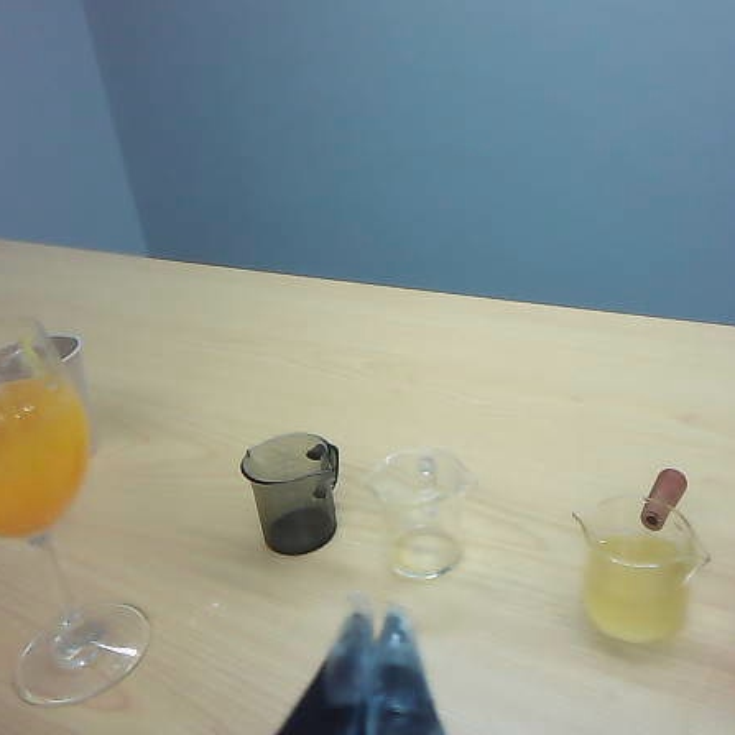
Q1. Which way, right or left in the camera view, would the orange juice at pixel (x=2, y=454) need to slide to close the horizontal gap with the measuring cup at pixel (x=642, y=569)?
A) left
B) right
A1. B

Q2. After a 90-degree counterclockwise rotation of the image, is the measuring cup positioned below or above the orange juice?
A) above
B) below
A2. A

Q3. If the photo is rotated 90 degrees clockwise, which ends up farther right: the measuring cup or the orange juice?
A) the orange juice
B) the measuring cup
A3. A

